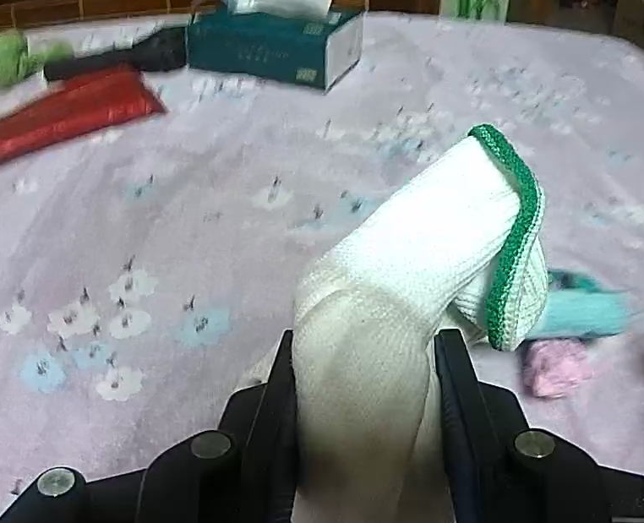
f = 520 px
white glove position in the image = (x=402, y=325)
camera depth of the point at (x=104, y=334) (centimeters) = 23.0
